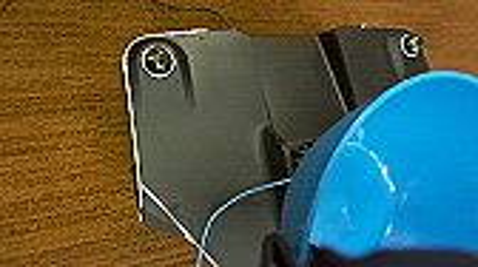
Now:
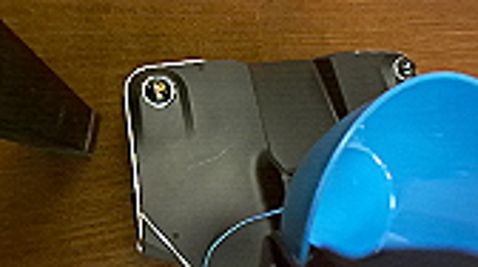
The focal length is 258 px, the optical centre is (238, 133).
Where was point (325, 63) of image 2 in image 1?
[331, 38]
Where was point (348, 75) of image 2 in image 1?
[354, 50]
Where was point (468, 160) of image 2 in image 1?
out of view
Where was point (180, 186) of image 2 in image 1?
[181, 157]
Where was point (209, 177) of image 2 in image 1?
[209, 149]
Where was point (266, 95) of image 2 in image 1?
[268, 69]
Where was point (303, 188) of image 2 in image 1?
on the gripper
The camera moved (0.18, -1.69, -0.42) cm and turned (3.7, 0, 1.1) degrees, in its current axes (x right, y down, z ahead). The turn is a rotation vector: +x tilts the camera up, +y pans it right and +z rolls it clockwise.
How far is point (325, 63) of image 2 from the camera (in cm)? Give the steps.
Same point in image 1: (331, 38)
Lens distortion: small
Corrected for the turn = (331, 38) rotated by (-3.7, 0, -1.1) degrees = (327, 55)
Shift in y = 55 − 63 = -8 px, too small to triangulate
Estimated depth ≈ 56.8 cm
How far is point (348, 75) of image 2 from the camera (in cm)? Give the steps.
Same point in image 1: (354, 50)
Lens distortion: small
Corrected for the turn = (354, 50) rotated by (-3.7, 0, -1.1) degrees = (350, 66)
Shift in y = 66 − 75 = -9 px, too small to triangulate
Estimated depth ≈ 55.3 cm
